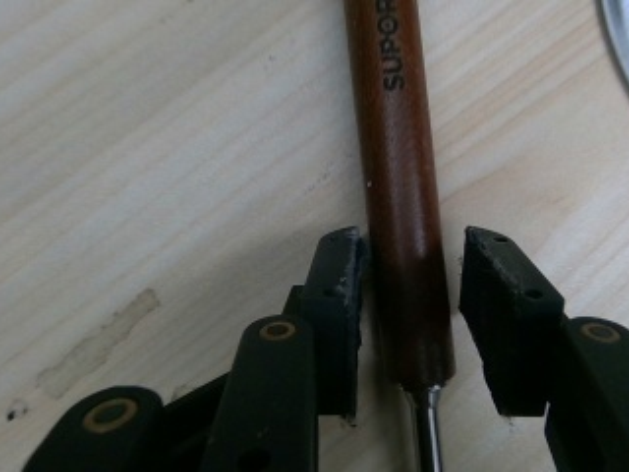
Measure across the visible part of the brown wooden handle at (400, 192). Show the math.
Real size: about 1.5 cm
Endpoints: (366, 196), (435, 189)
Size in pixels = sqrt((435 - 366)^2 + (196 - 189)^2) = 69 px
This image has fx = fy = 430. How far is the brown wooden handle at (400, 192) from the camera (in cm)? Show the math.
Depth = focal length * real size / size in pixels = 430 * 1.5 / 69 = 9.3 cm
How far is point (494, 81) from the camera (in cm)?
11.7
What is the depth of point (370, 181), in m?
0.093
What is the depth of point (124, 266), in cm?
11.4
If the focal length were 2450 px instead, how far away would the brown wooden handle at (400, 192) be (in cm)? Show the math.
Depth = focal length * real size / size in pixels = 2450 * 1.5 / 69 = 53.3 cm
